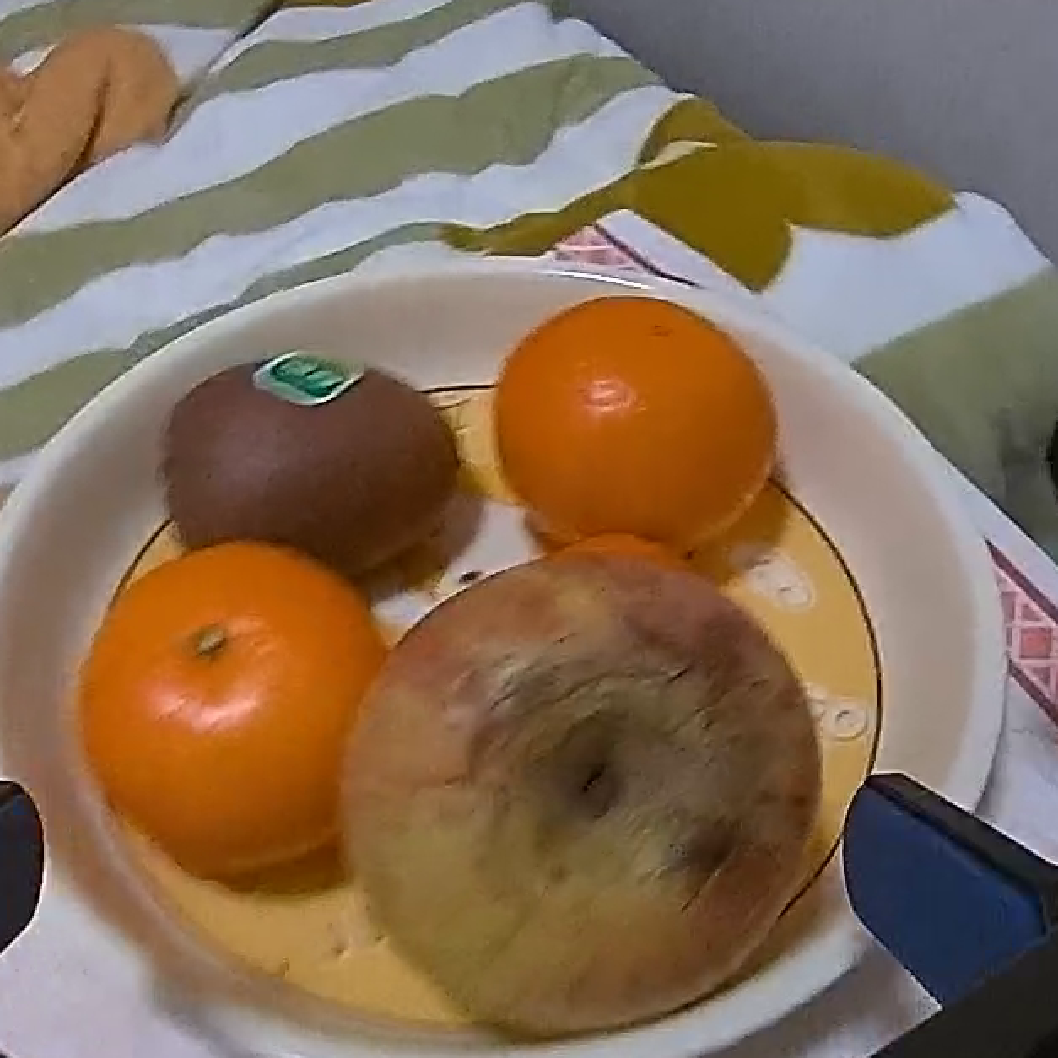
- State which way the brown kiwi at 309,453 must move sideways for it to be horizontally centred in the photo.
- right
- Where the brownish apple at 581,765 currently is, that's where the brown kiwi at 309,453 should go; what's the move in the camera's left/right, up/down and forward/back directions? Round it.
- right 2 inches, down 2 inches and back 3 inches
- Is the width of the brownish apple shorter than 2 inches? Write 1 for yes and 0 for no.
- 0
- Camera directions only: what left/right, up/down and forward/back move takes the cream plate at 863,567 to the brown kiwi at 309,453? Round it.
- left 5 inches, up 1 inch and back 0 inches
